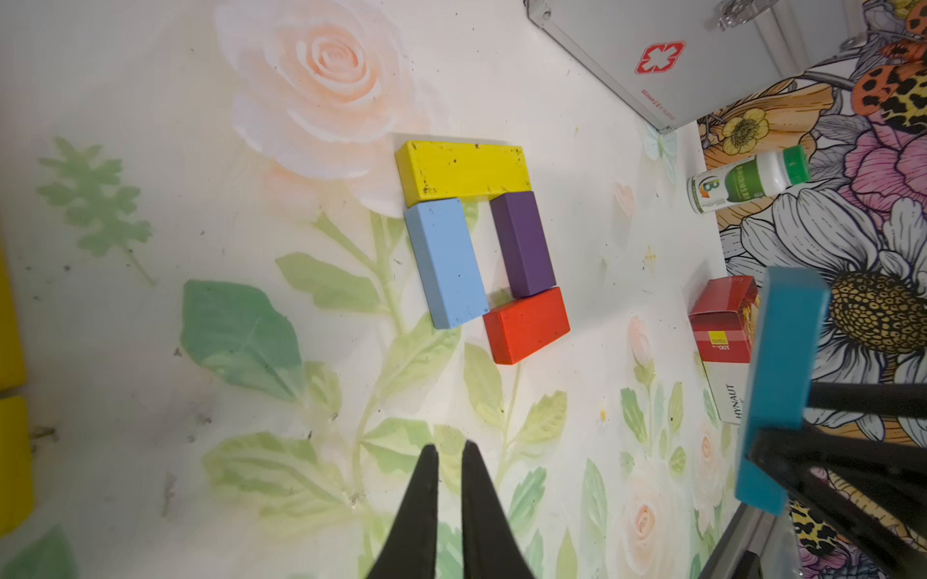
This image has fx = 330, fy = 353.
To bring the tool in line with the red block located at (529, 322), nudge it right.
To bring the tool in line with the yellow block located at (471, 172), nudge it right.
To bring the tool in line with the purple block located at (516, 215), nudge it right.
Along the tool axis, the purple block located at (516, 215) sits beyond the tool tip by 137 mm.
